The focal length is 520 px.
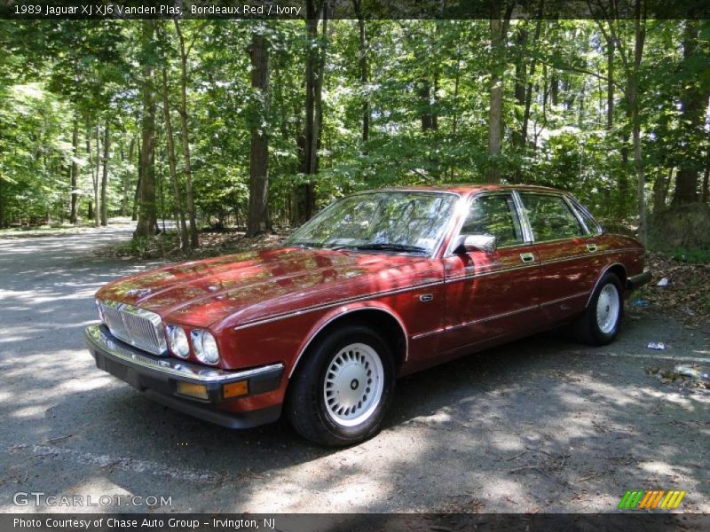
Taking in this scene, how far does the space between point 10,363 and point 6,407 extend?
116 cm

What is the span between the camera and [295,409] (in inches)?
117

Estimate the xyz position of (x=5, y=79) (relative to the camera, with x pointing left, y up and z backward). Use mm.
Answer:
(7671, 4104, -11469)

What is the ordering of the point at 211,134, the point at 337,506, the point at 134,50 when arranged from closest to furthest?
the point at 337,506 → the point at 134,50 → the point at 211,134

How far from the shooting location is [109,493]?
8.86 feet

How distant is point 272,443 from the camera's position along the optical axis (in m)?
3.26

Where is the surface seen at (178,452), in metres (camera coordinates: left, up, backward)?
(1.06, -1.12, -3.14)

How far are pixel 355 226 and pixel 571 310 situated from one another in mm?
2279

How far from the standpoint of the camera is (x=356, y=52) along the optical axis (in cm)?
1794

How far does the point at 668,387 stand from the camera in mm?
4266

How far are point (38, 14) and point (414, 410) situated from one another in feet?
32.3

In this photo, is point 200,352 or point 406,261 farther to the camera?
point 406,261

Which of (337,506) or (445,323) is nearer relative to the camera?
(337,506)

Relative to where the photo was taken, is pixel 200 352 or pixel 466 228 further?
pixel 466 228

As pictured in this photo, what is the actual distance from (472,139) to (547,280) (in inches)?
274

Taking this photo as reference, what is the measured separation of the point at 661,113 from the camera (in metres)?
8.90

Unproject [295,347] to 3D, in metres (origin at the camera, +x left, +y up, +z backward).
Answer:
(0.33, -0.45, -2.90)

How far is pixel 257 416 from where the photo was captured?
281 centimetres

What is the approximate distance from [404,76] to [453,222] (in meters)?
8.33

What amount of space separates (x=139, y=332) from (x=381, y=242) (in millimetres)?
1829

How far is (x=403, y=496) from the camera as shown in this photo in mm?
2672

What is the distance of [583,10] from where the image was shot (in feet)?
33.8

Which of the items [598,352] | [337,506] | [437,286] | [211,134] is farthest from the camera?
[211,134]
